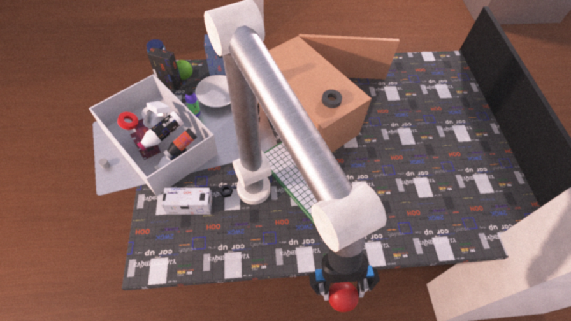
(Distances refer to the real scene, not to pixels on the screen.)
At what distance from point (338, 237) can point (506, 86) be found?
120.5 cm

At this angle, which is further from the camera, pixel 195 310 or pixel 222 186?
pixel 195 310

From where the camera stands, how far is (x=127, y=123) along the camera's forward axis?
1258mm

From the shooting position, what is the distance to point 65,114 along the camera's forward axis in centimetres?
224.1

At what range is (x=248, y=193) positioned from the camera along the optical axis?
1211 millimetres

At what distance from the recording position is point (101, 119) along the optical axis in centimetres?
133.5

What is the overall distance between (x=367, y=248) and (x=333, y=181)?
638 mm

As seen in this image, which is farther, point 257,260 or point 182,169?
point 182,169

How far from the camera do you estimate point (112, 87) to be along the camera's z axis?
93.54 inches

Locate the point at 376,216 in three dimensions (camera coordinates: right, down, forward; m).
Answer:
(0.149, 0.092, 0.588)

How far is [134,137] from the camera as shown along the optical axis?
126.6 centimetres

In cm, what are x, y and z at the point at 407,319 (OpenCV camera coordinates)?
(56.6, 73.8, 167.7)

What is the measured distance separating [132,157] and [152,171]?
10.2cm

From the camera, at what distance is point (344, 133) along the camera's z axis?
1298 millimetres

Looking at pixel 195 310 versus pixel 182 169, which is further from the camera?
pixel 195 310

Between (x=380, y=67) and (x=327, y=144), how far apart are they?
48.0cm

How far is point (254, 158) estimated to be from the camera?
3.426 feet
